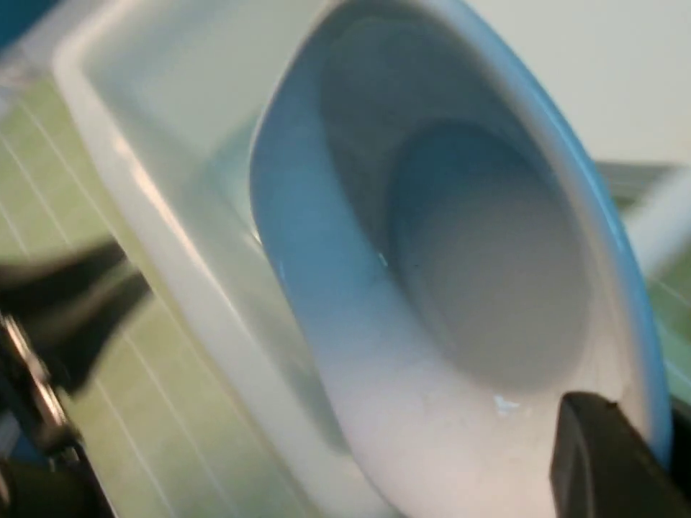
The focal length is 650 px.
Prompt: Give an estimate of the distance between point <154, 208> and point <184, 450>. I need it in cm. Answer in JSON.
Response: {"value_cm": 17.3}

Prompt: Camera-wise, point <659, 247> or point <184, 450>, which is closer? Answer in JSON.
Response: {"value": "point <659, 247>"}

Prompt: How far does point <621, 115> lie from the point of view of this shot? I need it in cm. Answer in JSON.
Response: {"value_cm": 40.9}

Prompt: What distance is point <254, 448> from the camera at? I need it in cm. Answer in JSON.
Response: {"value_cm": 44.1}

Prompt: checking depth order, point <235, 135> or point <154, 208> nearer the camera? Answer in JSON.
Response: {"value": "point <154, 208>"}

Prompt: Please compute the straight-line distance between point <621, 115> and point <235, 135>. I need it in cm. Answer in JSON.
Response: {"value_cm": 30.0}

Prompt: What's the range from the camera to point <590, 29>? I need it in cm. Answer in JSON.
Response: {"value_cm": 45.2}

Prompt: Please estimate how far point <659, 247> lies from point <590, 29>. I need it in cm. Answer in JSON.
Response: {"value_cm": 25.2}

